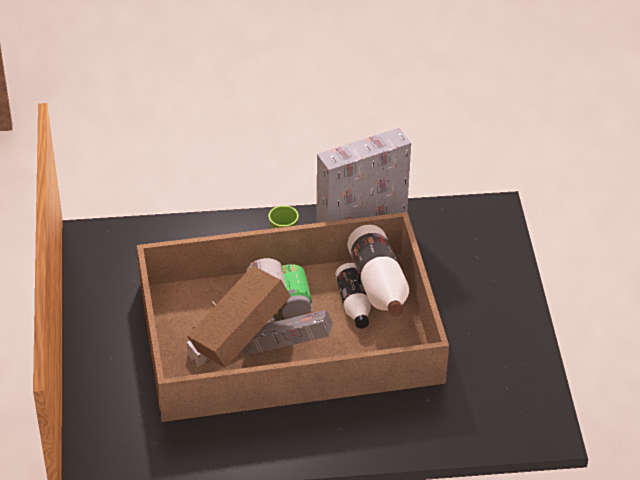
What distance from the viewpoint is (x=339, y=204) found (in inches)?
152.45

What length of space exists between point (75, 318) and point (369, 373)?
0.67 m

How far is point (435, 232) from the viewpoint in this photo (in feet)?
13.26

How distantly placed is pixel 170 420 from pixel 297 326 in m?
0.33

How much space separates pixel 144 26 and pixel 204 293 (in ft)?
7.60

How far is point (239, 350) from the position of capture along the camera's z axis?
3639 millimetres

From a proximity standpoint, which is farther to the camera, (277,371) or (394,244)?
(394,244)

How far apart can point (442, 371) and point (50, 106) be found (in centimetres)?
243.0

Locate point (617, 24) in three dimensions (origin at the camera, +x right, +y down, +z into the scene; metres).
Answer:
(1.018, -0.738, 6.053)

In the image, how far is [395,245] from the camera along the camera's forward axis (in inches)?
156.09

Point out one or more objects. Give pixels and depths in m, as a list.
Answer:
- bottle [353, 294]: 3.819 m

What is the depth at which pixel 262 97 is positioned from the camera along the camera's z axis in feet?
18.92

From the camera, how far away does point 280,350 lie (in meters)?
3.78

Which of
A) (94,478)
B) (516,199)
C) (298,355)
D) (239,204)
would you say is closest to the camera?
(94,478)

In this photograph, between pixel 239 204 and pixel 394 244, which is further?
pixel 239 204

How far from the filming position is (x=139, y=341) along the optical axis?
3.80 metres

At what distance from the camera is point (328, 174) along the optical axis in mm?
3793

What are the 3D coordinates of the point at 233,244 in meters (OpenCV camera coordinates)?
(-0.189, 0.010, 3.869)
